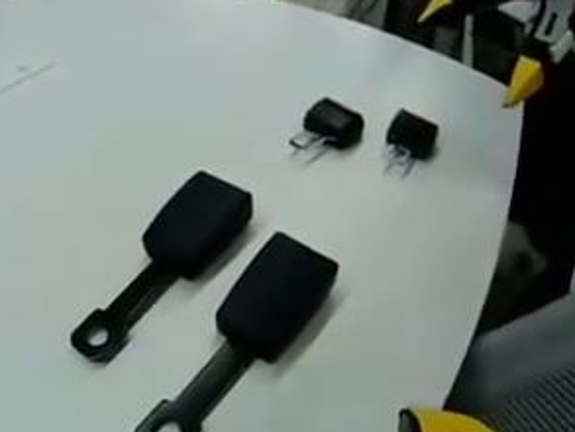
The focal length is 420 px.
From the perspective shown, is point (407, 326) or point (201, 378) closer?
point (201, 378)

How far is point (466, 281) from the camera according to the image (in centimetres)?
30.8

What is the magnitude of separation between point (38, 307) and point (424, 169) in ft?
1.171

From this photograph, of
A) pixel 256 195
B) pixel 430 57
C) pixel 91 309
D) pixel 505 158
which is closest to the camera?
pixel 91 309

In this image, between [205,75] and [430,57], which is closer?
[205,75]

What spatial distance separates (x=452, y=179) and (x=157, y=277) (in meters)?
0.294

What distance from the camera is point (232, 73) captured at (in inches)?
18.71

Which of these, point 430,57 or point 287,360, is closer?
point 287,360

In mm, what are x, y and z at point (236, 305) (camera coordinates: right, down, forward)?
(-29, 52, 238)

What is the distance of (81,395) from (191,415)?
0.210 ft

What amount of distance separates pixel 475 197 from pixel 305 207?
18.2cm

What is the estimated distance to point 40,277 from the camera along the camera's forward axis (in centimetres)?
24.6

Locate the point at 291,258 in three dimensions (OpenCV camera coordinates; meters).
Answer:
(0.003, 0.026, 0.260)

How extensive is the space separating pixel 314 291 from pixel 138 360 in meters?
0.113

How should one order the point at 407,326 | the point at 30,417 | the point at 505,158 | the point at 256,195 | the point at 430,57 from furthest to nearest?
the point at 430,57 > the point at 505,158 > the point at 256,195 > the point at 407,326 > the point at 30,417

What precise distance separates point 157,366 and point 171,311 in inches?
1.55

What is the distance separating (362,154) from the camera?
0.397 meters

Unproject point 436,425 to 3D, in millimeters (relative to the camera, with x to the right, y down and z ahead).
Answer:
(42, 53, 94)

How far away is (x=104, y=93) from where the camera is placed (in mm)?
417

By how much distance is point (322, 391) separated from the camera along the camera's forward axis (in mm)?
232

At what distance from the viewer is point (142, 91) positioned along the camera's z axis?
0.427m

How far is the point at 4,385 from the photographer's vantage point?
187 millimetres

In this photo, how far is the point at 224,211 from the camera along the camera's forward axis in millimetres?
282
